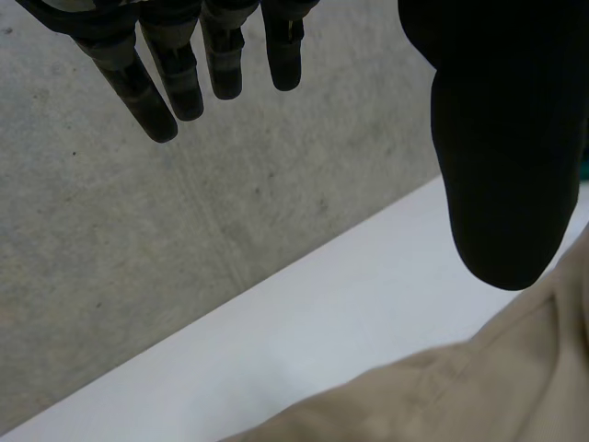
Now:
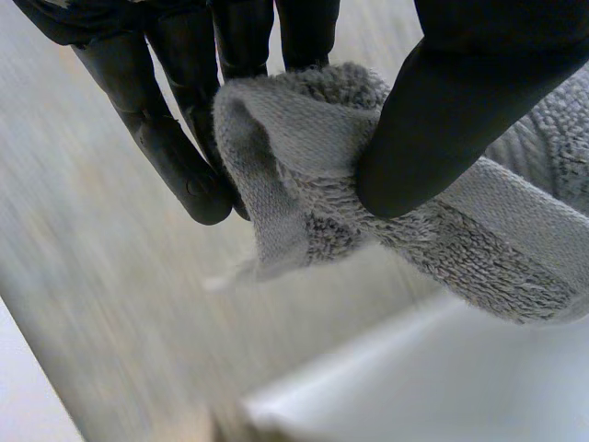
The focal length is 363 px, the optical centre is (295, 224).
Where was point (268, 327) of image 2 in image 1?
[68, 323]
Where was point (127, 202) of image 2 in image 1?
out of view
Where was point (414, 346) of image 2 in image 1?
[222, 328]
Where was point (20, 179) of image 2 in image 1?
out of view
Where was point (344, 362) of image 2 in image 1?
[156, 351]
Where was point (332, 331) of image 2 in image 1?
[147, 320]
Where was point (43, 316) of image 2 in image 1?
out of view
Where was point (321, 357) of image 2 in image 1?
[136, 349]
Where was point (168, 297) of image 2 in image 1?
out of view
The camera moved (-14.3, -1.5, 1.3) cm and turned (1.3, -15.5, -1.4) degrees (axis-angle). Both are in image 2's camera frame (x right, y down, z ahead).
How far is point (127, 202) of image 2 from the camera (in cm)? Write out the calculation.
Same point in image 1: out of view, so can't triangulate
Estimated depth: about 53.0 cm
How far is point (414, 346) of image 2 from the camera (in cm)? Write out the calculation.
Same point in image 1: (222, 328)
Lens distortion: small
With the camera's turn undone = (222, 328) rotated by (-1.3, 15.5, 1.4) degrees = (318, 334)
Parallax in x = 318 - 414 = -96 px
Pixels from centre = 318 - 295 = 23 px
Depth = (focal length * move right - pixels from centre * move ahead) / parallax = (363 * (-14.3) - 23 * 1.3) / (-96) = (-5190.9 - 29.9) / (-96) = -5220.8 / (-96) = 54.4 cm
